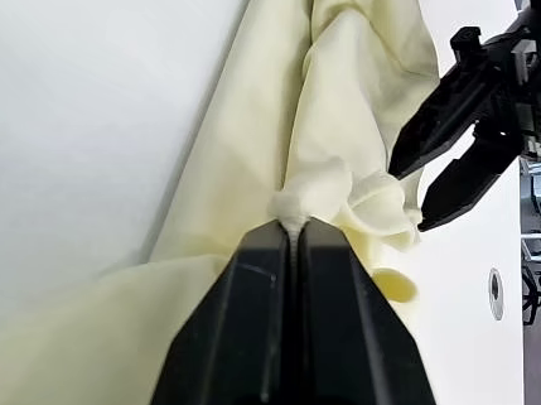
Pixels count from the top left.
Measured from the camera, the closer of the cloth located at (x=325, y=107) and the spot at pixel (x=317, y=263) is the spot at pixel (x=317, y=263).
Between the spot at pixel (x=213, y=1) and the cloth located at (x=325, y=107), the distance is seventy-four millimetres.
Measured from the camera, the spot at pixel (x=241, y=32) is one hundred eighty-nine millimetres away.
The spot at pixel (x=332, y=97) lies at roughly one hundred ninety-five millimetres from the camera.
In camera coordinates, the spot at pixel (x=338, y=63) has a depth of two hundred three millimetres.
